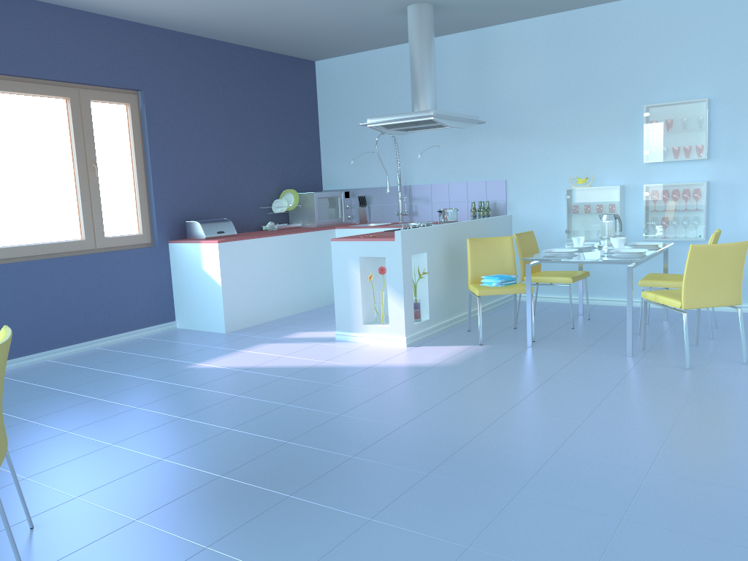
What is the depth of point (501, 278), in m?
4.571
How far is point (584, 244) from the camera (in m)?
4.855
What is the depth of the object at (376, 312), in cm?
464.3
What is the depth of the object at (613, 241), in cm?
465.3
